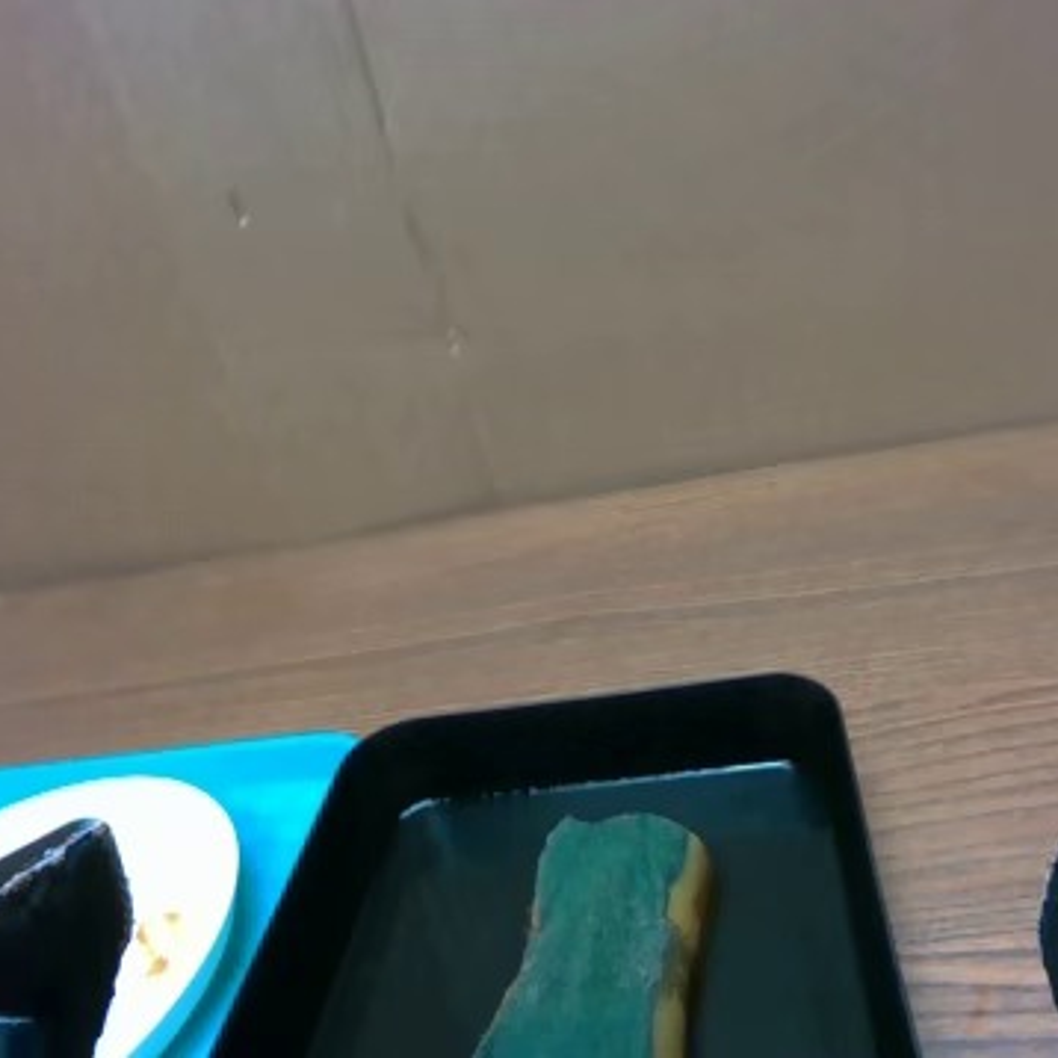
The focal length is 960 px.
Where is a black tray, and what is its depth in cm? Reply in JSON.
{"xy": [388, 956], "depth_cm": 32.1}
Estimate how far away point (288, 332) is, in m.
0.608
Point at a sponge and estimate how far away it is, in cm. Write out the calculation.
Pixel: (625, 870)
Edge pixels: (532, 931), (692, 956)
Apparent size = sqrt((692 - 532)**2 + (956 - 931)**2) = 162 px
Real size ~ 4.8 cm
Distance from the camera = focal length * real size / apparent size = 960 * 4.8 / 162 = 28.4 cm
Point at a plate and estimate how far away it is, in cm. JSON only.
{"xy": [169, 826], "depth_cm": 38.9}
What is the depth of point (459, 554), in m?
0.609
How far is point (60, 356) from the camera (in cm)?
63.3
